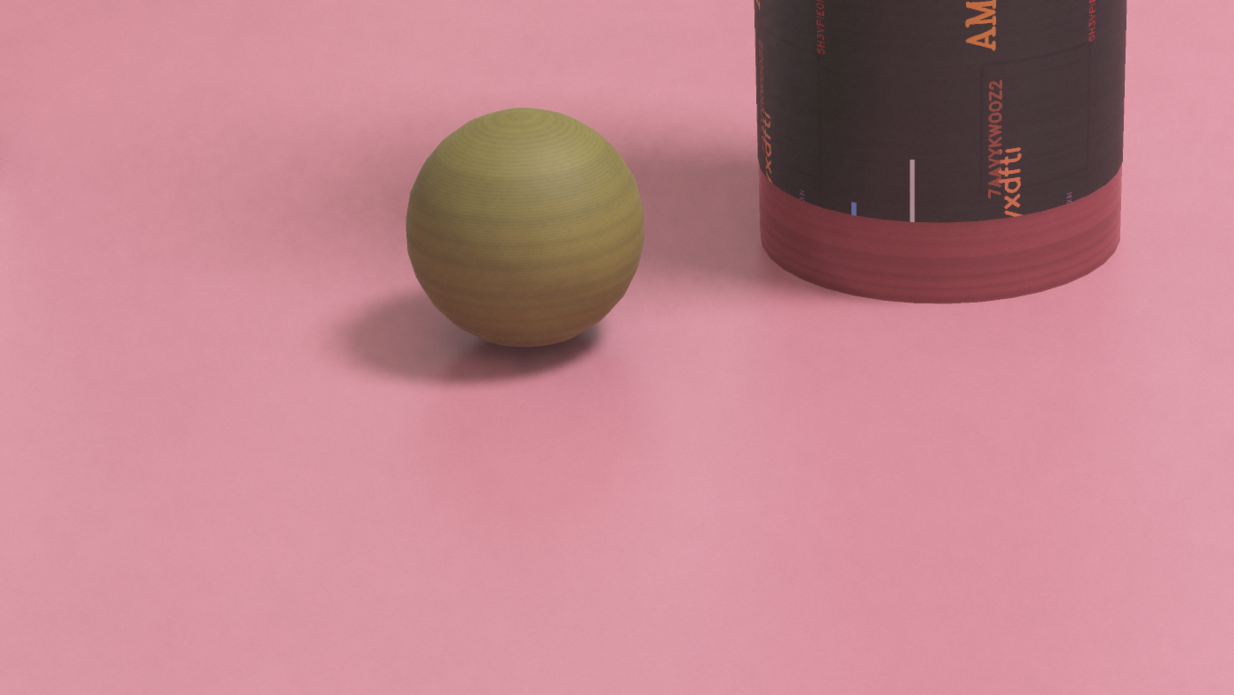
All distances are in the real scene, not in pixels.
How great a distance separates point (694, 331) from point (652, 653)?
109 mm

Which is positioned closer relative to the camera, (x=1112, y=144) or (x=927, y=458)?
(x=927, y=458)

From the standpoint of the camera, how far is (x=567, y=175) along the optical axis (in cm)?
52.4

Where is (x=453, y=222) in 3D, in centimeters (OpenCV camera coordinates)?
(-2.6, -2.0, 52.4)

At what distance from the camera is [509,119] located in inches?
20.90

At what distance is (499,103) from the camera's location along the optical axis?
655mm

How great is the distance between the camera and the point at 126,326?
1.836 ft

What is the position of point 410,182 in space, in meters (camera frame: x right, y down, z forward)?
(-0.039, -0.031, 0.617)

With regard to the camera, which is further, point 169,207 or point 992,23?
point 169,207

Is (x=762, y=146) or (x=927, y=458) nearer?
(x=927, y=458)

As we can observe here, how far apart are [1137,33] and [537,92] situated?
0.417 feet

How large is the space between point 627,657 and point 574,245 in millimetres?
95

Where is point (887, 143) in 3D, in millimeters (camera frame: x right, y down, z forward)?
(45, -34, 545)

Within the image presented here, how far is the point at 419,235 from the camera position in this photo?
20.89 inches

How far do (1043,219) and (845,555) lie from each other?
102 mm

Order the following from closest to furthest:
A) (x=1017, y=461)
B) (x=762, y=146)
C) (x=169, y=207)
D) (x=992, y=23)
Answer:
(x=1017, y=461), (x=992, y=23), (x=762, y=146), (x=169, y=207)

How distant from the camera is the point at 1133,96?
0.644 m

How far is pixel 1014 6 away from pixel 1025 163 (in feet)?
0.092

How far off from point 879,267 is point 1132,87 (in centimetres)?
11.7

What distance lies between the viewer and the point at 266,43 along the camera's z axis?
2.279 ft

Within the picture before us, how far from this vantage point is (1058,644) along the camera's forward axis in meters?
0.447

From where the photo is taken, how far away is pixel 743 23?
694 mm

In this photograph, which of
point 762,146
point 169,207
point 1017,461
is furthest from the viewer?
point 169,207
